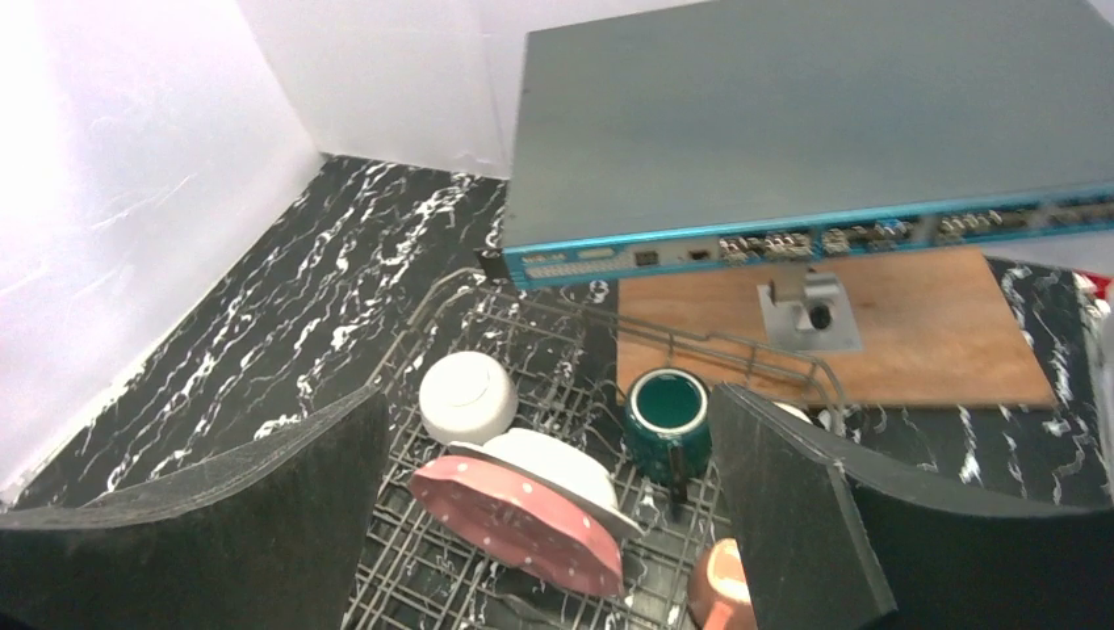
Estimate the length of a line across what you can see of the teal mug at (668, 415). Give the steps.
Real size ~ 11.7 cm
Edges: (668, 368), (668, 486)
Apparent size = 486 - 368 = 118 px
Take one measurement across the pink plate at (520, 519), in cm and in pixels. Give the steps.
Real size ~ 17.0 cm
Edges: (417, 471), (622, 573)
Apparent size = sqrt((622 - 417)**2 + (573 - 471)**2) = 229 px
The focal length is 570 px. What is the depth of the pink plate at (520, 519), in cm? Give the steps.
Depth = focal length * real size / apparent size = 570 * 17.0 / 229 = 42.3 cm
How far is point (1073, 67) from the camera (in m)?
0.389
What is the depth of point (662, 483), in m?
0.574
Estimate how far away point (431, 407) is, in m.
0.601
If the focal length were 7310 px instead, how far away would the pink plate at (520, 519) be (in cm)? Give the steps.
Depth = focal length * real size / apparent size = 7310 * 17.0 / 229 = 542.7 cm
